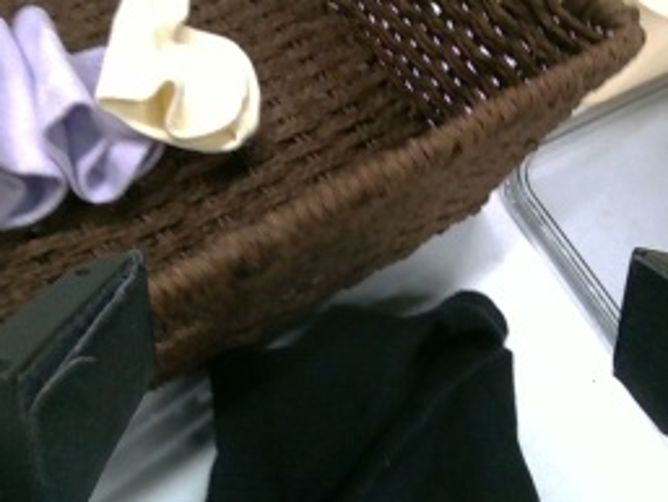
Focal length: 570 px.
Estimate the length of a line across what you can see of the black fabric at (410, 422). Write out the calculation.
Physical size ≈ 12.3 cm
Edge pixels: (217, 422), (515, 422)
Apparent size = 515 − 217 = 298 px
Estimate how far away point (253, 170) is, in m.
0.261
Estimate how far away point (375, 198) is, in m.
0.146
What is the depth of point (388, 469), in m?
0.207
